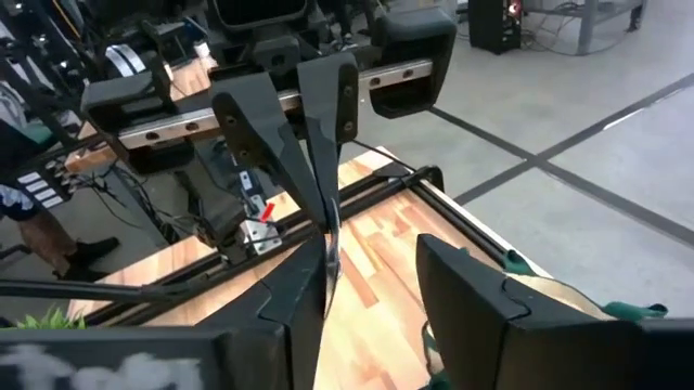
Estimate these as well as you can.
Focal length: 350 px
Operator: Between the spot at (262, 91) and the spot at (313, 131), what's the distance?
1) 14 millimeters
2) 29 millimeters
Robot: 2) 29 millimeters
Operator: Estimate the distance that separates the spot at (659, 165) and the spot at (166, 96).
1) 2241 millimeters
2) 4394 millimeters
Robot: 1) 2241 millimeters
Operator: What's nearer the camera in this picture, the spot at (659, 165) or the spot at (262, 91)?
1) the spot at (659, 165)
2) the spot at (262, 91)
Robot: 2) the spot at (262, 91)
